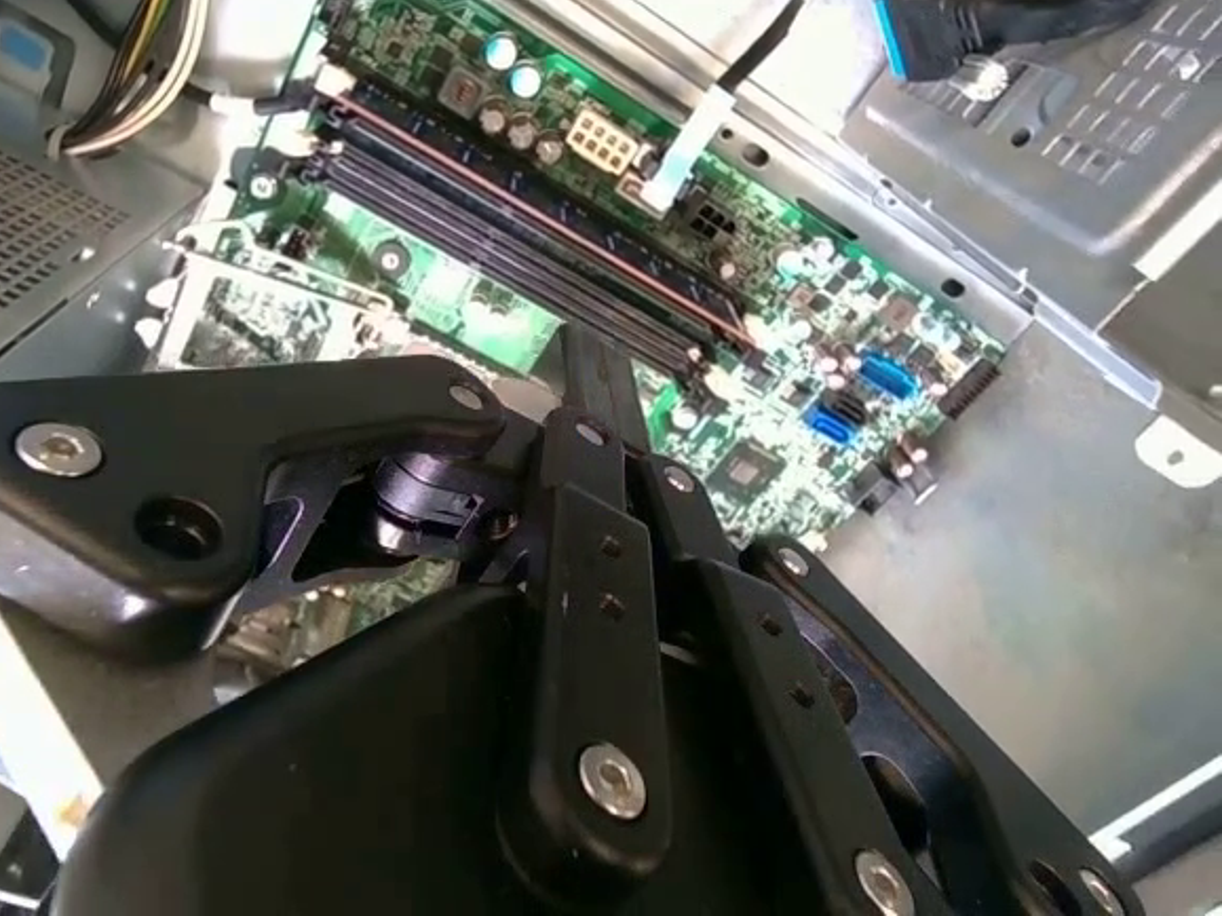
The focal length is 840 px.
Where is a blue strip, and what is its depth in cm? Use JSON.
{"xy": [881, 3], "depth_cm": 20.3}
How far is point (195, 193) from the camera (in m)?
0.26
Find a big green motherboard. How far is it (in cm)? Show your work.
Location: (497, 250)
Edges: (263, 139), (925, 447)
Size in pixels = sqrt((925 - 263)^2 + (447 - 139)^2) = 730 px
Real size: about 24.0 cm
Depth = focal length * real size / size in pixels = 840 * 24.0 / 730 = 27.6 cm
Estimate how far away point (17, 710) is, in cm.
6.4
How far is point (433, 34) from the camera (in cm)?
23.1
